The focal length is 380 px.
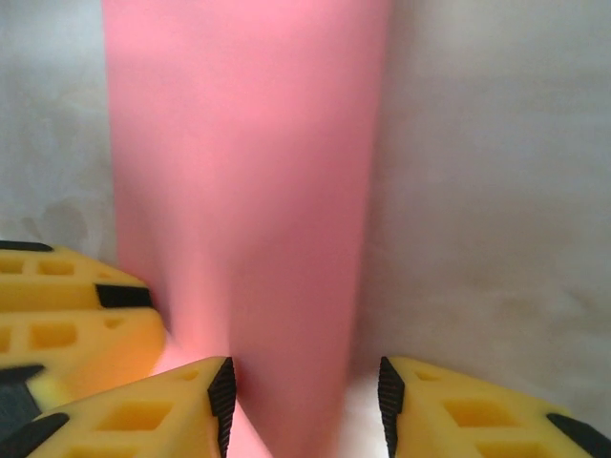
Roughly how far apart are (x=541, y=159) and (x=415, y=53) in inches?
1.30

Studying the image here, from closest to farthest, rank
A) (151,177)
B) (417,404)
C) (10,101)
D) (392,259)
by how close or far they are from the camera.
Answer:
(417,404), (392,259), (151,177), (10,101)

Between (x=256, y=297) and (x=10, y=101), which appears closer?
(x=256, y=297)

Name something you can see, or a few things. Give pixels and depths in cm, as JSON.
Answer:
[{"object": "paper", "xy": [248, 172], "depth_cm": 10.0}]

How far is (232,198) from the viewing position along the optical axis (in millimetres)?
104

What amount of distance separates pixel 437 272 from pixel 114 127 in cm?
10.6

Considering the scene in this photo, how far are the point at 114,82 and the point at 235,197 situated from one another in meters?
0.055

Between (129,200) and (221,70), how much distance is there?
0.053m

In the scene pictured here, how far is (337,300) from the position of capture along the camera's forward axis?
97 millimetres

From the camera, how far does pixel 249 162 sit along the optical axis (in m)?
0.100

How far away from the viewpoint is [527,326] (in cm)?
7.9

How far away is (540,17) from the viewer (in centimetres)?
6.8

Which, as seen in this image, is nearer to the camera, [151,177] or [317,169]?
[317,169]

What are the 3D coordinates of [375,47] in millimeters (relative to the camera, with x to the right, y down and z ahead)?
(15, -40, 81)

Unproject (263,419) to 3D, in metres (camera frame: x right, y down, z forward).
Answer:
(-0.013, 0.058, 0.115)

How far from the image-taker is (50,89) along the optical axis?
0.128 m

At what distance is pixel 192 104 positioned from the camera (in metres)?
0.104

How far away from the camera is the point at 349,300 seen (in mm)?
95
